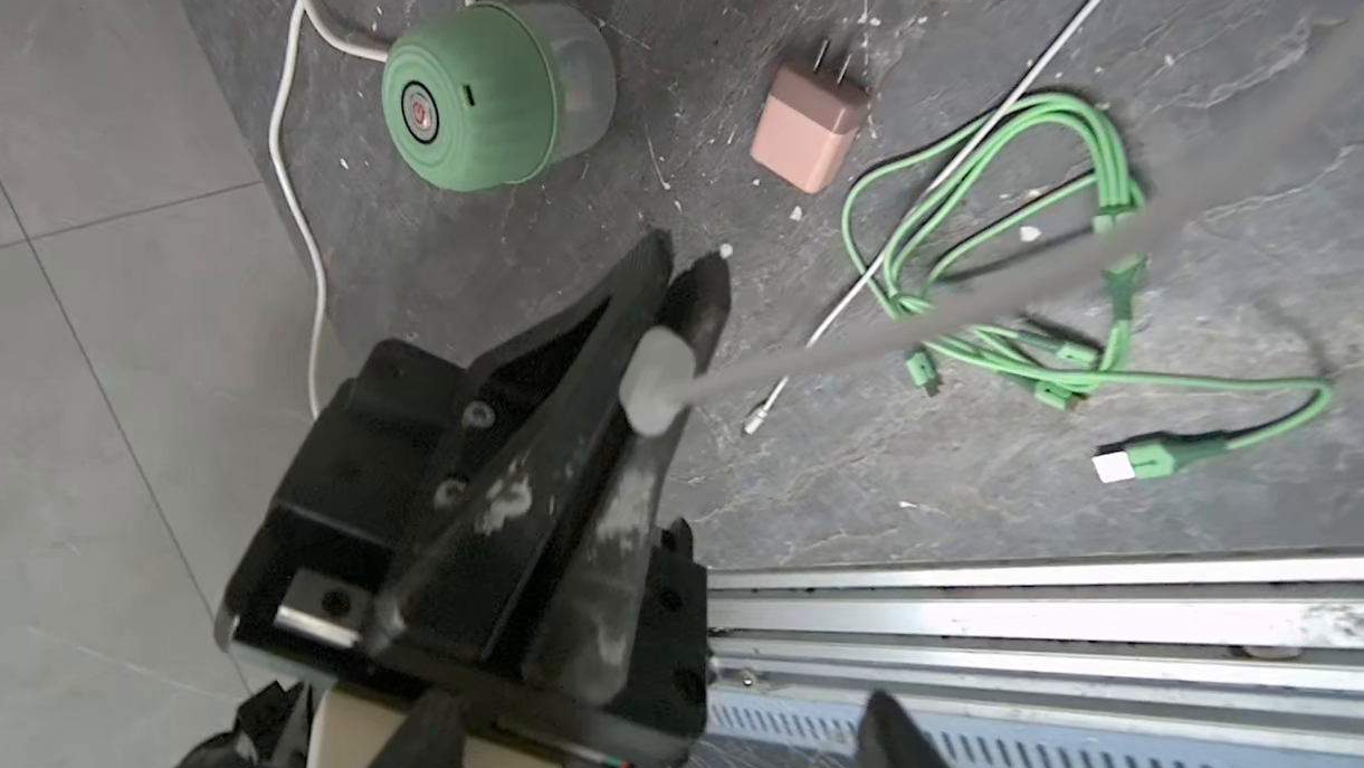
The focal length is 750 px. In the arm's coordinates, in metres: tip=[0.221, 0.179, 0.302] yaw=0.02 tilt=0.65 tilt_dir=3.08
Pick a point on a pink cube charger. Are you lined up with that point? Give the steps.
Pink cube charger: pixel (813, 107)
Spot straight below the gripper: (1094, 196)
Offset right in the picture ≈ -0.118 m
Offset up in the picture ≈ 0.022 m
Picture right, in the arm's axes = (cos(yaw), sin(yaw)) = (cos(0.02), sin(0.02)) = (1.000, 0.020)
Picture up, in the arm's axes = (-sin(yaw), cos(yaw)) = (-0.020, 1.000)
Move = offset right · picture right + offset up · picture up = -0.118 · (1.000, 0.020) + 0.022 · (-0.020, 1.000) = (-0.118, 0.020) m
Target = tip + move = (0.221, 0.179) + (-0.118, 0.020) = (0.103, 0.199) m
Distance to move = √((-0.118)² + 0.020²) = 0.120 m
Lined up (within 0.02 m)? 0.120 ≥ 0.02, so no
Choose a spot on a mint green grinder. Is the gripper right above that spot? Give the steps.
Mint green grinder: pixel (501, 79)
Spot straight below the gripper: (1094, 196)
Offset right in the picture ≈ -0.248 m
Offset up in the picture ≈ 0.029 m
Picture right, in the arm's axes = (cos(yaw), sin(yaw)) = (cos(0.02), sin(0.02)) = (1.000, 0.020)
Picture up, in the arm's axes = (-sin(yaw), cos(yaw)) = (-0.020, 1.000)
Move = offset right · picture right + offset up · picture up = -0.248 · (1.000, 0.020) + 0.029 · (-0.020, 1.000) = (-0.249, 0.024) m
Target = tip + move = (0.221, 0.179) + (-0.249, 0.024) = (-0.028, 0.203) m
Distance to move = √((-0.249)² + 0.024²) = 0.250 m
Lined up (within 0.02 m)? 0.250 ≥ 0.02, so no
